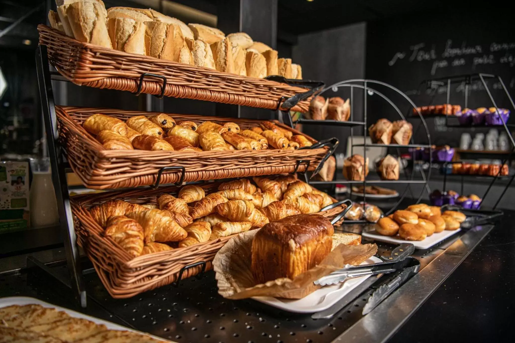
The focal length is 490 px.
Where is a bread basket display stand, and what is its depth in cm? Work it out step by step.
Location: (175, 175)
Edge pixels: (29, 259), (322, 87)
Apparent size = sqrt((322 - 29)**2 + (259 - 87)**2) = 340 px
Physical size ~ 64.0 cm
Distance = focal length * physical size / apparent size = 490 * 64.0 / 340 = 92.2 cm
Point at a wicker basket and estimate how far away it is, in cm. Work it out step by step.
Location: (152, 161)
Edge pixels: (66, 149), (319, 161)
Apparent size = sqrt((319 - 66)**2 + (161 - 149)**2) = 253 px
Physical size ~ 47.8 cm
Distance = focal length * physical size / apparent size = 490 * 47.8 / 253 = 92.6 cm
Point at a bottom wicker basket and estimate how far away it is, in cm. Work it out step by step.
Location: (141, 267)
Edge pixels: (79, 244), (341, 211)
Apparent size = sqrt((341 - 79)**2 + (244 - 211)**2) = 264 px
Physical size ~ 46.9 cm
Distance = focal length * physical size / apparent size = 490 * 46.9 / 264 = 87.0 cm
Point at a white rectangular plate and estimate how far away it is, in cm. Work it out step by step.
Location: (318, 295)
Edge pixels: (254, 299), (381, 261)
Apparent size = sqrt((381 - 254)**2 + (299 - 261)**2) = 133 px
Physical size ~ 23.8 cm
Distance = focal length * physical size / apparent size = 490 * 23.8 / 133 = 87.7 cm
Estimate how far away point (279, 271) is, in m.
0.917
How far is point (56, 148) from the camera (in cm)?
92.3
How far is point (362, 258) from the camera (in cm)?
104.3
